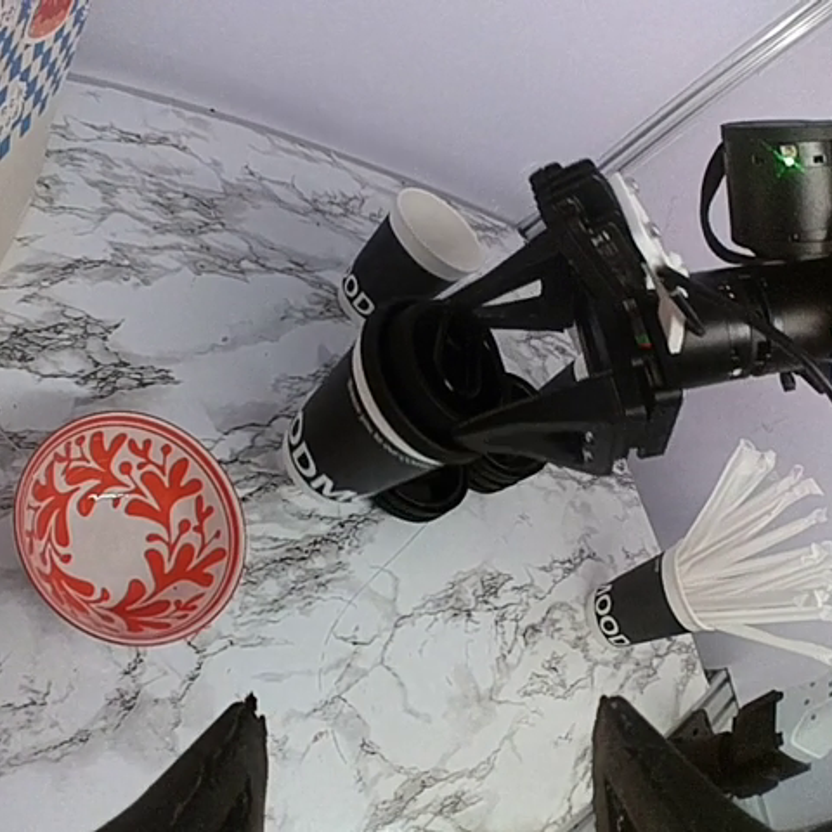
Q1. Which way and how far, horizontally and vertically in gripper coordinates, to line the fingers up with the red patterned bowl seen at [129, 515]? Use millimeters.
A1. 159 millimeters left / 74 millimeters down

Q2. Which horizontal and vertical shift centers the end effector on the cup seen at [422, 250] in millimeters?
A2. 3 millimeters left / 30 millimeters up

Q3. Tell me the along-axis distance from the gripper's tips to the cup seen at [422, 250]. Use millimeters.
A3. 383 millimeters

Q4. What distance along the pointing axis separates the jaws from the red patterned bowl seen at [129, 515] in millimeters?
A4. 177 millimeters

